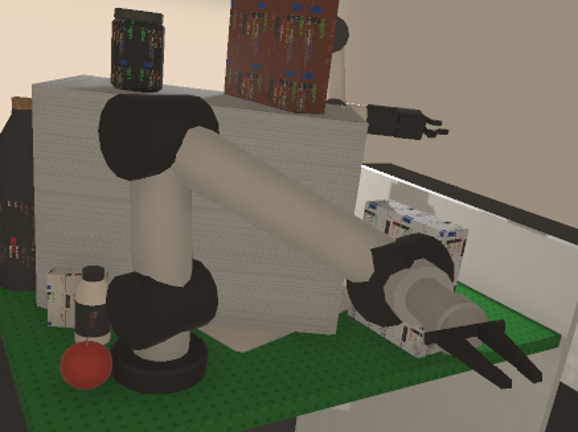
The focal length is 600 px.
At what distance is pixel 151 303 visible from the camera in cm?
71.3

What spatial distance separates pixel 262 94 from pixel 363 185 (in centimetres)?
64.7

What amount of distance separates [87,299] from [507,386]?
57.0 cm

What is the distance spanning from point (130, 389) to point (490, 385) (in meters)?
0.784

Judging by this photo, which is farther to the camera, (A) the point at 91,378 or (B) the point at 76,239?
(B) the point at 76,239

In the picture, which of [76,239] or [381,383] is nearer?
[381,383]

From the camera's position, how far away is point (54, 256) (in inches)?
36.14

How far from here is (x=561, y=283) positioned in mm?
1072

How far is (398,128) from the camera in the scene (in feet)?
4.373

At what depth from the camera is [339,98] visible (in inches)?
51.52

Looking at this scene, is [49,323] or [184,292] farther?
[49,323]

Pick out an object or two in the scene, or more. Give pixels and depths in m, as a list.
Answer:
- jar [138,50]: 0.897 m
- bottle [16,200]: 0.950 m

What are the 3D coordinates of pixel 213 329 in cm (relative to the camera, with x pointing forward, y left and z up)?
(93.6, 11.9, -17.9)

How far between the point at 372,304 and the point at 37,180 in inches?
20.61

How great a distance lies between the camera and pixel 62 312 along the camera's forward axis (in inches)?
34.91

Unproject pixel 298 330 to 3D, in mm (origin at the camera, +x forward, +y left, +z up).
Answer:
(961, -15, -186)

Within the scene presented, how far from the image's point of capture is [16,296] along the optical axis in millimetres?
975

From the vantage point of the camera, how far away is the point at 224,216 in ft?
2.969
